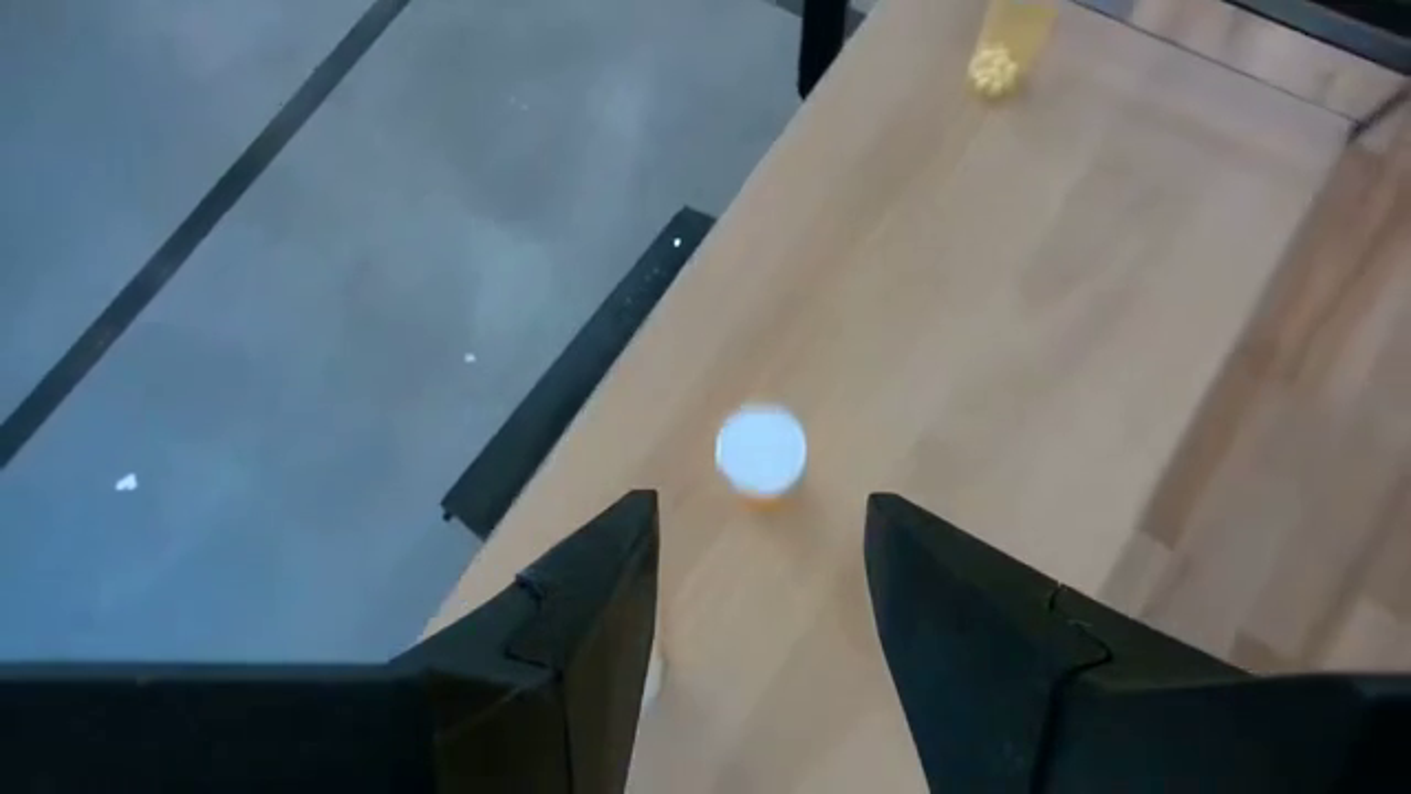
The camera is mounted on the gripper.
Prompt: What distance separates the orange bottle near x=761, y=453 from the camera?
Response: 211 millimetres

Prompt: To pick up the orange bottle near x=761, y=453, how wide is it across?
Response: 27 millimetres

